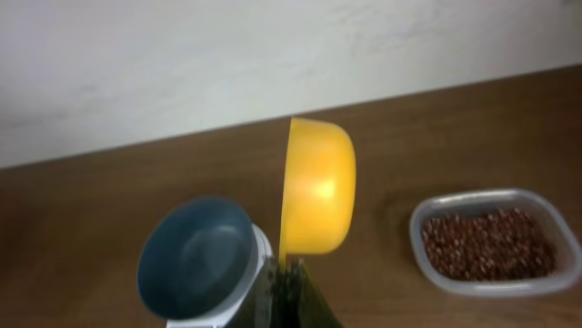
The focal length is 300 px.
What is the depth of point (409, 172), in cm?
49.8
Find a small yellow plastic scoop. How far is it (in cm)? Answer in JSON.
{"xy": [320, 167], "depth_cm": 9.3}
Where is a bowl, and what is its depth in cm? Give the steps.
Location: (471, 203)
Edge pixels: (492, 189), (498, 296)
Apparent size = sqrt((498 - 492)**2 + (296 - 189)**2) = 107 px
Actual size ~ 12.5 cm
Depth = focal length * actual size / apparent size = 300 * 12.5 / 107 = 35.0 cm
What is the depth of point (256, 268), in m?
0.409
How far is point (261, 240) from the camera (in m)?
0.443
